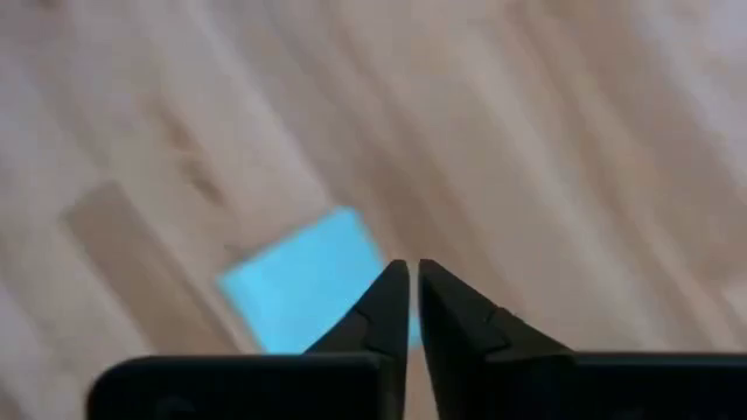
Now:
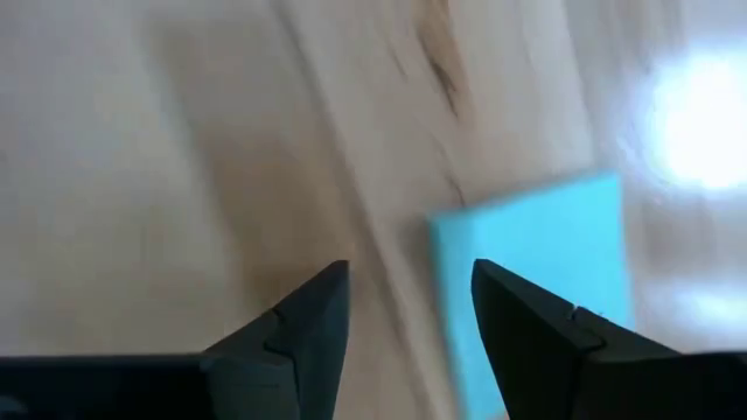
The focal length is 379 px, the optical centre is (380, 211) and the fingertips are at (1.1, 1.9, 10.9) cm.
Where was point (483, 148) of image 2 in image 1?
[246, 220]
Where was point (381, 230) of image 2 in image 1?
[198, 287]
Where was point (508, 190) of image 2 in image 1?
[275, 238]
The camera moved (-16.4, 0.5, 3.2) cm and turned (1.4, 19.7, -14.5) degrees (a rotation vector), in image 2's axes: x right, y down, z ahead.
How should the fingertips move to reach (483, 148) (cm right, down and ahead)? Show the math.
Same point in image 1: (246, 220)
Lens distortion: small
With the camera's turn undone = (246, 220) rotated by (-1.4, -19.7, 14.5) degrees = (74, 172)
Parallax in x = 74 - 483 = -409 px
Pixels from centre = 74 - 380 = -306 px
Depth = (focal length * move right - pixels from centre * move ahead) / parallax = (379 * (-16.4) - (-306) * 3.2) / (-409) = (-6215.6 - (-979.2)) / (-409) = -5236.4 / (-409) = 12.8 cm
Right of the camera = (x - centre x) * depth / focal length = (483 - 380) * 12.8 / 379 = 3.5 cm
Down from the camera = (y - centre y) * depth / focal length = (148 - 211) * 12.8 / 379 = -2.1 cm
From the fingertips = (right, down, depth) - fingertips = (3.5, -2.1, 12.8) - (1.1, 1.9, 10.9) = (2.4, -4.0, 1.9) cm
Between the fingers? no
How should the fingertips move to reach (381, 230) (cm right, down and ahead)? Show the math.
Same point in image 1: (198, 287)
Lens distortion: small
With the camera's turn undone = (198, 287) rotated by (-1.4, -19.7, 14.5) degrees = (-25, 238)
Parallax in x = -25 - 381 = -406 px
Pixels from centre = -25 - 380 = -405 px
Depth = (focal length * move right - pixels from centre * move ahead) / parallax = (379 * (-16.4) - (-405) * 3.2) / (-406) = (-6215.6 - (-1296)) / (-406) = -4919.6 / (-406) = 12.1 cm
Right of the camera = (x - centre x) * depth / focal length = (381 - 380) * 12.1 / 379 = 0.0 cm
Down from the camera = (y - centre y) * depth / focal length = (230 - 211) * 12.1 / 379 = 0.6 cm
From the fingertips = (right, down, depth) - fingertips = (0.0, 0.6, 12.1) - (1.1, 1.9, 10.9) = (-1.1, -1.3, 1.2) cm
Between the fingers? no
